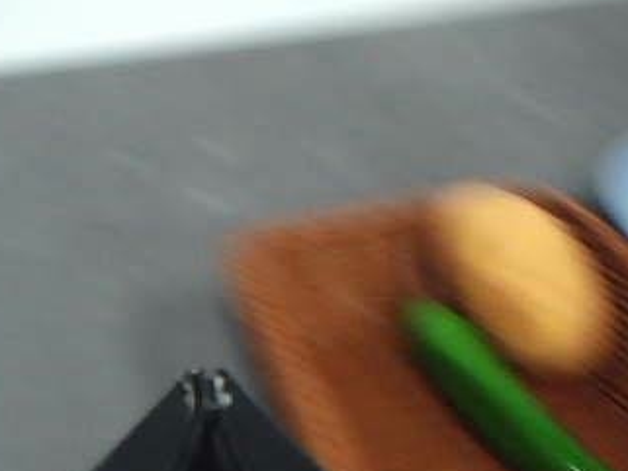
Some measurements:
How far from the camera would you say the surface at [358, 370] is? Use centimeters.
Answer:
45.3 cm
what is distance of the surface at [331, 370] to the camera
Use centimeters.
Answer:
45.3 cm
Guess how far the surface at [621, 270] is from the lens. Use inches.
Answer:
17.4 in
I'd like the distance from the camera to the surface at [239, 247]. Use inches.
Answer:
17.6 in
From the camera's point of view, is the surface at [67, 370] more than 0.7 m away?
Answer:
nope
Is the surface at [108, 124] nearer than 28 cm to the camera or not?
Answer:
nope
